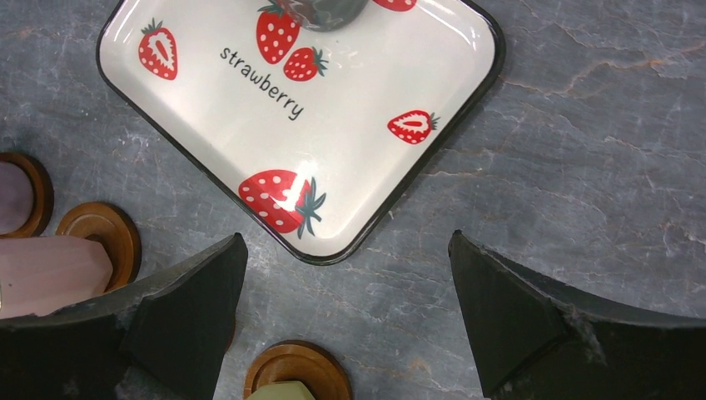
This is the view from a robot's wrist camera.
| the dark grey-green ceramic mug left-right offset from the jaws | Left: 2.2 cm. |
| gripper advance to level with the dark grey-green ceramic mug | 24.3 cm. |
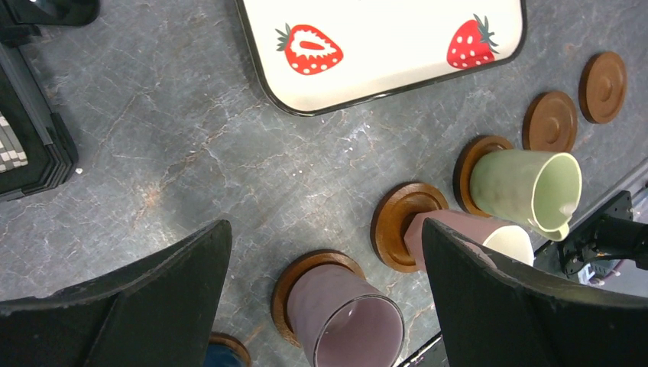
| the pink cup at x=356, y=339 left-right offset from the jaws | Right: 3.0 cm. |
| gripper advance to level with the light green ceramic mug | 14.0 cm. |
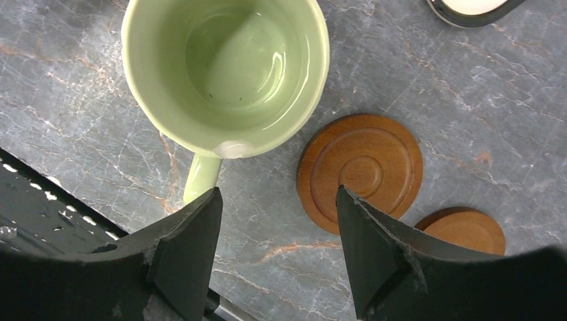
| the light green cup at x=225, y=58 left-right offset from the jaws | Left: 3.8 cm. |
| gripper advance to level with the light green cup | 10.3 cm. |
